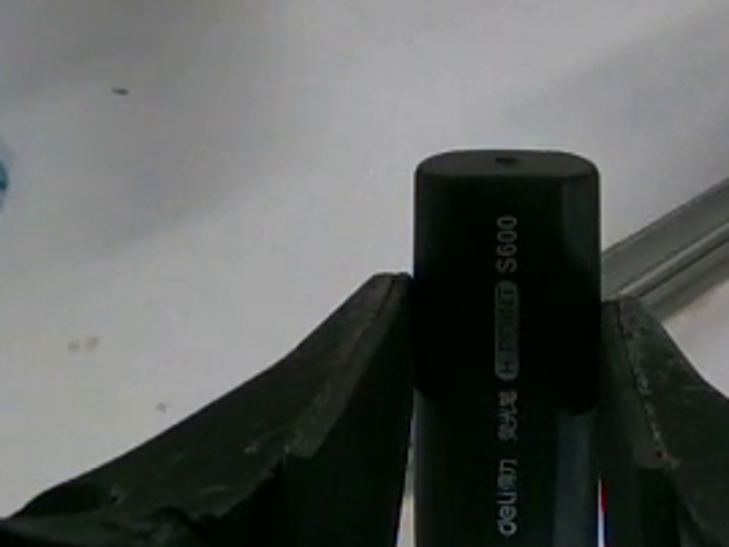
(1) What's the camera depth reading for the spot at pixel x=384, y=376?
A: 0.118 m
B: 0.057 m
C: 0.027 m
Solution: A
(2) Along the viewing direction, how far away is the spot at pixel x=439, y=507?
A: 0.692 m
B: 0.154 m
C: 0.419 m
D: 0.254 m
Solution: B
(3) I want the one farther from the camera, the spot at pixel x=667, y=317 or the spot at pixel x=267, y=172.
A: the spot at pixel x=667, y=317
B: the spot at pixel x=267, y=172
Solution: A
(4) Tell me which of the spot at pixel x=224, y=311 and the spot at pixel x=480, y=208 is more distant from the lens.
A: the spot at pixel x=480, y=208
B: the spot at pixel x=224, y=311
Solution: B
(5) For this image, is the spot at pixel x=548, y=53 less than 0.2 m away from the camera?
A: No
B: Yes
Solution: A
